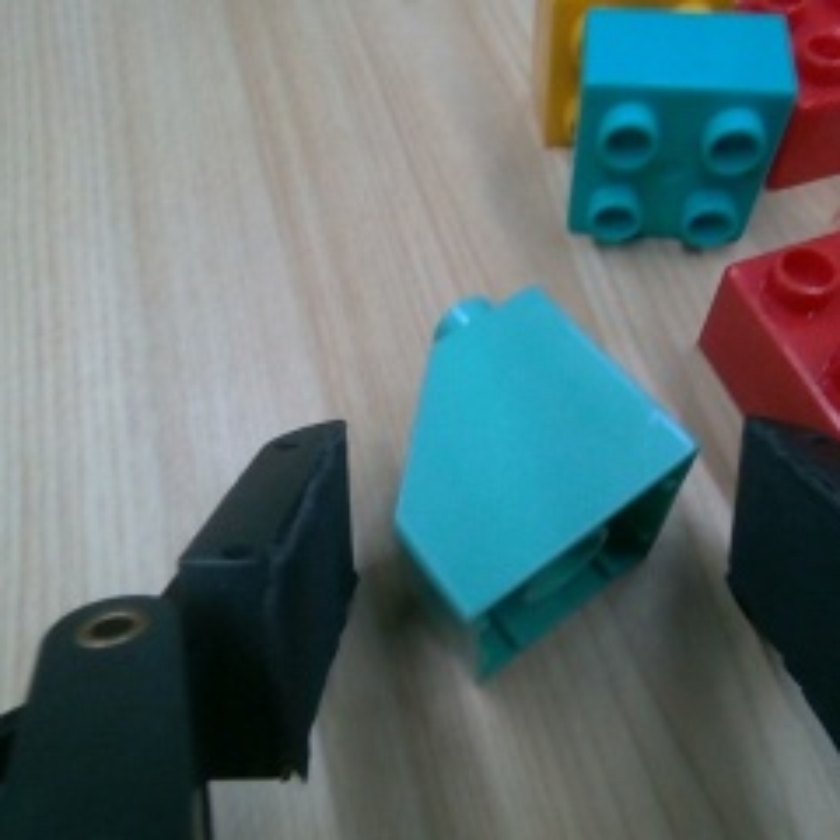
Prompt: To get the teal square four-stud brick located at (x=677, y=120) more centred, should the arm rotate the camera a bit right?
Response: yes

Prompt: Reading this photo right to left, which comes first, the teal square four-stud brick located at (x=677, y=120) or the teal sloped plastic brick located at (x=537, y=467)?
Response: the teal square four-stud brick

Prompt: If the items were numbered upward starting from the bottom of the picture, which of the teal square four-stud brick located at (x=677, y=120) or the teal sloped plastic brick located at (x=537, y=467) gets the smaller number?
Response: the teal sloped plastic brick

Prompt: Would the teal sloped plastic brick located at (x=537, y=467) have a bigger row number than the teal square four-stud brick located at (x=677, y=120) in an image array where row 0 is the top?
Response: yes

